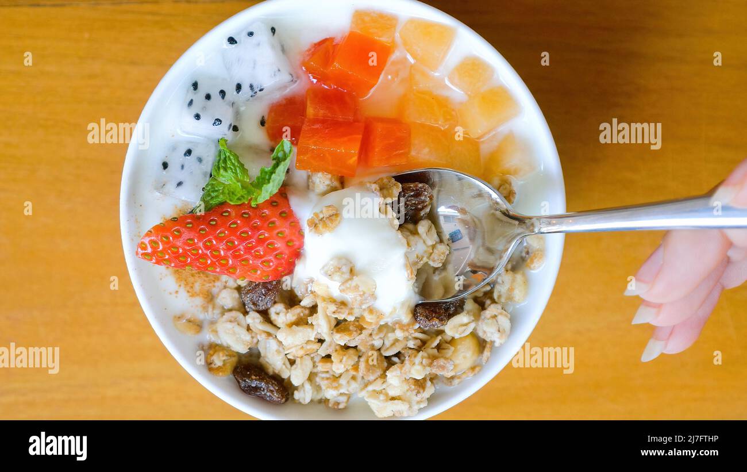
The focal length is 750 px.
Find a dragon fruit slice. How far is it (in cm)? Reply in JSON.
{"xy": [256, 61], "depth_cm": 23.2}
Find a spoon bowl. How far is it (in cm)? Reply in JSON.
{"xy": [470, 229], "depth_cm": 23.6}
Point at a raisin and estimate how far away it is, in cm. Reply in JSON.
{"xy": [260, 384], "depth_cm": 23.6}
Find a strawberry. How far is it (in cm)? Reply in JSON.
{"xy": [230, 240], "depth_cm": 22.3}
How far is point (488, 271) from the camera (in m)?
0.236
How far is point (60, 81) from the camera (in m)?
0.267
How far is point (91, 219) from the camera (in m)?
0.268
